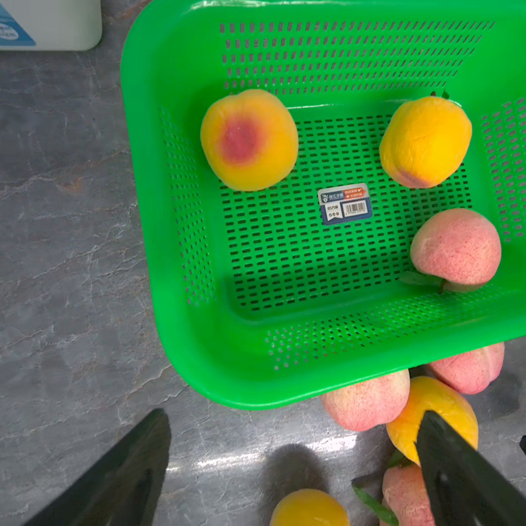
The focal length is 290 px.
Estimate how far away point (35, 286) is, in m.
0.246
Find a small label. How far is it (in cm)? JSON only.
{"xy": [345, 201], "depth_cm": 30.2}
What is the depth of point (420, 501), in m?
0.245
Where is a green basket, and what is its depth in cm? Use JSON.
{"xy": [289, 314], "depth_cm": 28.3}
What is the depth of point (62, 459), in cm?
24.3
